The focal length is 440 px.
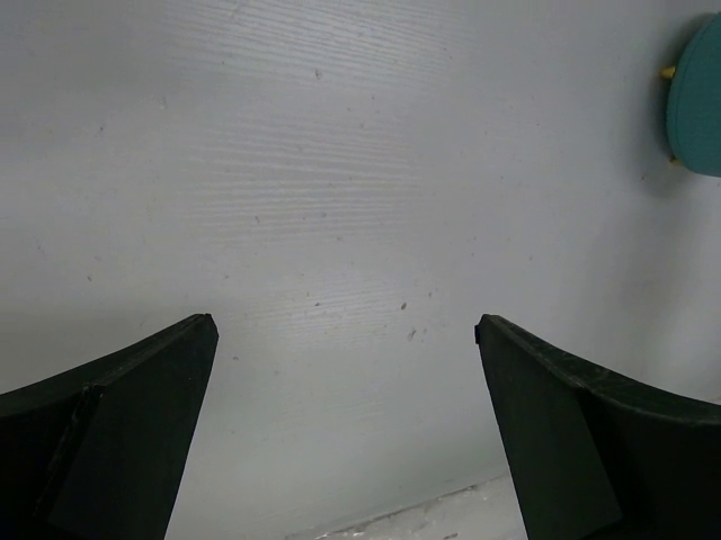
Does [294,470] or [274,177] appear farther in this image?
[294,470]

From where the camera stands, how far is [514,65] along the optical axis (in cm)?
31.7

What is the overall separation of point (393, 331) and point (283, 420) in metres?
0.105

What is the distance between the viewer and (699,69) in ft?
1.155

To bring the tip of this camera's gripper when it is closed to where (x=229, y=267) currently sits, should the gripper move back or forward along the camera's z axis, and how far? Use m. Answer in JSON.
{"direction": "forward", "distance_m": 0.123}

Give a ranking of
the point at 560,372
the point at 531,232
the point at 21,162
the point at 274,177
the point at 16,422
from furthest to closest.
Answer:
1. the point at 531,232
2. the point at 274,177
3. the point at 21,162
4. the point at 560,372
5. the point at 16,422

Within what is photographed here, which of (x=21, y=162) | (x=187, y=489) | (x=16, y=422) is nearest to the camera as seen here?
(x=16, y=422)

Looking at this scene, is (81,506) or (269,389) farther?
(269,389)

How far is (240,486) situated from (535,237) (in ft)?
1.015

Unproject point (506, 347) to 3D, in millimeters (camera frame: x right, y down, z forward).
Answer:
(40, 20, 124)

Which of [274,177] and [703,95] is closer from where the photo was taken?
[274,177]

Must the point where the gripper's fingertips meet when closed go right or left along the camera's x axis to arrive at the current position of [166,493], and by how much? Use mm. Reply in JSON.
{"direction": "left", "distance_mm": 45}

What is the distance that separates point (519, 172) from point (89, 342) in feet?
1.055

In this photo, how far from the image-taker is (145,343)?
114 millimetres

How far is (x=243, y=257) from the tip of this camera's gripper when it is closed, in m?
0.145

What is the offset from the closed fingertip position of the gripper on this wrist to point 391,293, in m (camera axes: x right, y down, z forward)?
(0.027, -0.004, 0.181)

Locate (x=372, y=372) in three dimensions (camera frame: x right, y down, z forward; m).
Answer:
(0.007, 0.076, 0.345)

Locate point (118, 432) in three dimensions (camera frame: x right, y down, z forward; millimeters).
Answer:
(-51, 33, 92)

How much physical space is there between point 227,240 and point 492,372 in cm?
18.6

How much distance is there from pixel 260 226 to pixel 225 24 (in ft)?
0.367

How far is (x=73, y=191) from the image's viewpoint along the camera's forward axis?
0.226 m

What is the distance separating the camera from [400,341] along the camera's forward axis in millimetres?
348

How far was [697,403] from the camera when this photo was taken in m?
0.074

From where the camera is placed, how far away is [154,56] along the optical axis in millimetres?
224

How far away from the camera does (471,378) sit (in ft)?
1.300

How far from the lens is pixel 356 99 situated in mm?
275

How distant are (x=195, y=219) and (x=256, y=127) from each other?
64mm
